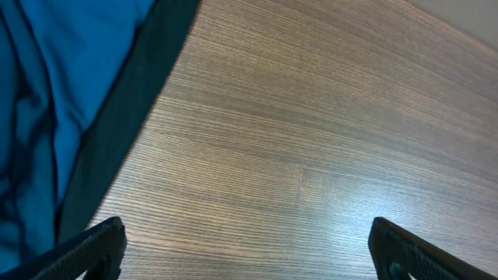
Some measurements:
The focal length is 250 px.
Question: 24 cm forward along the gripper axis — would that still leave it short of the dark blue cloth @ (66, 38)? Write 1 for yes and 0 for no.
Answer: 0

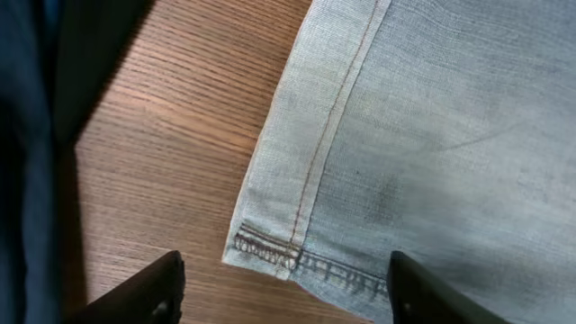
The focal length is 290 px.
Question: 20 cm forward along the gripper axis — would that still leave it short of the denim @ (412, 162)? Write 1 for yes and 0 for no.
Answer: 0

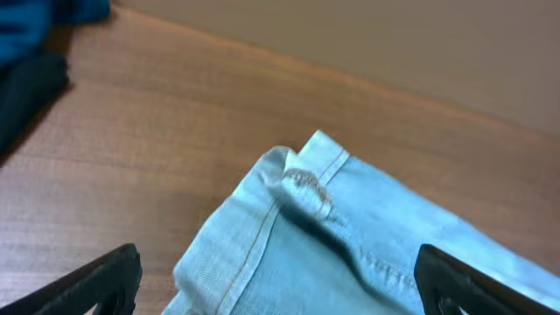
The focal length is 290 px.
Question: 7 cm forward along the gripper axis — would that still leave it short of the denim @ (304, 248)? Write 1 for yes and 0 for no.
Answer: 1

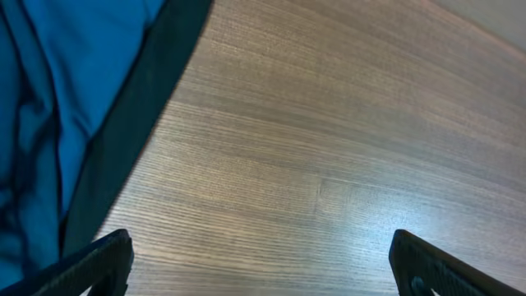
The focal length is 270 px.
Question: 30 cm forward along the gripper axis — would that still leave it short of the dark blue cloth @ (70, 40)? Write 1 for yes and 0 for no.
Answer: 0

